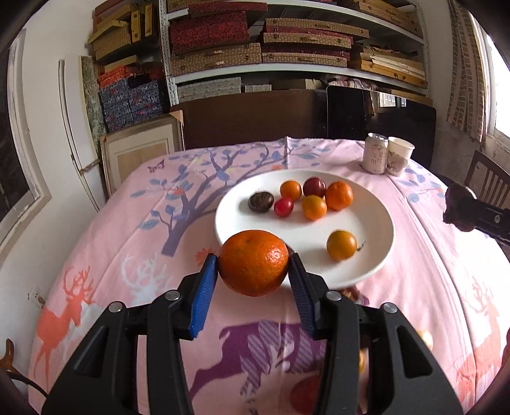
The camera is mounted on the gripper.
**Question:** If the camera stays put, does the white plate at (367, 219) need to go right or left to end up horizontally centred?
**Answer:** Left.

**Question:** Looking at the white plate at (367, 219), would the small orange at (252, 258) have to come closer to the camera or go farther from it to end up there?
**Answer:** Farther.

**Question:** Is the small orange at (252, 258) more than 7 cm wide? (Y/N)
**Answer:** N.

**Question:** Is the white plate at (367, 219) found to the left or right of the small orange at (252, 258) in this wrist-cam image?
**Answer:** Right.

